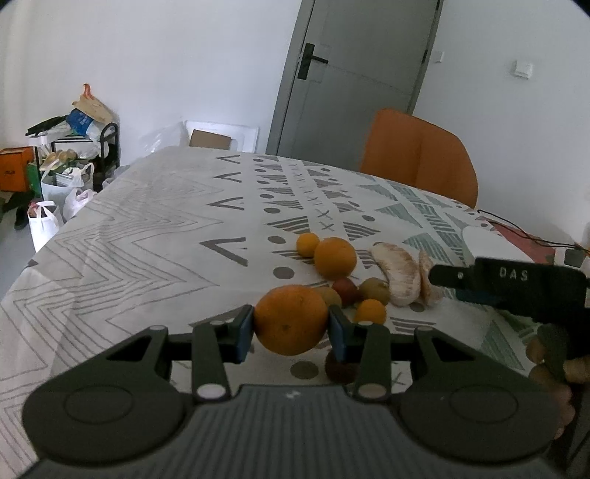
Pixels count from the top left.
Q1. Tell me the distance from the viewpoint to the large orange at 291,318. [cm] A rough figure will do.
A1. 12

Q2. How far is the patterned tablecloth at 147,236 located from the large orange at 291,318 (cm)? A rough figure will do.
A2. 18

Q3. Would pixel 351,128 be farther from the viewpoint than pixel 409,213? (Y/N)
A3. Y

Q4. What distance separates the patterned tablecloth at 147,236 from the camera (cm)? A rough figure will do.
A4. 23

